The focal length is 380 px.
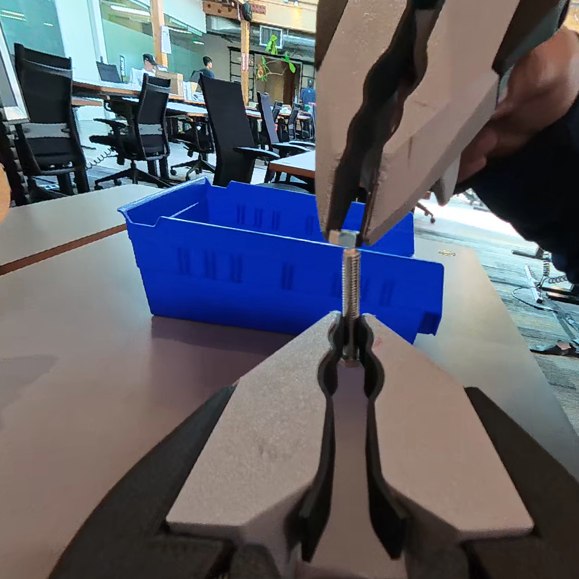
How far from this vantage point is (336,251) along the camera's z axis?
33.5cm

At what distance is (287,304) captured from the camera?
0.370 meters

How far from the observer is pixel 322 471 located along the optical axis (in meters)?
0.068

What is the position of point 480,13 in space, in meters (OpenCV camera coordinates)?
(0.064, -0.088, 0.130)

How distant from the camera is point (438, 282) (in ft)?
1.075

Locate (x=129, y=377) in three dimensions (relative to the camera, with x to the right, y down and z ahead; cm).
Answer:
(-11.9, 7.2, 31.0)

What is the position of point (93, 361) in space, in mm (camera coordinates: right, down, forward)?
(-151, 62, 328)

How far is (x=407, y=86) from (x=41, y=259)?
1.581 feet

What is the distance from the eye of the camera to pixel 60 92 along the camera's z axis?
2.905 metres

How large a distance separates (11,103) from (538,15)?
0.988 meters

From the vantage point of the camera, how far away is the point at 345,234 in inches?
4.86

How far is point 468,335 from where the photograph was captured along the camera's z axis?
0.419 metres

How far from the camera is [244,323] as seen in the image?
0.390m

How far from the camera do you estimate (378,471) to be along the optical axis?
67 millimetres
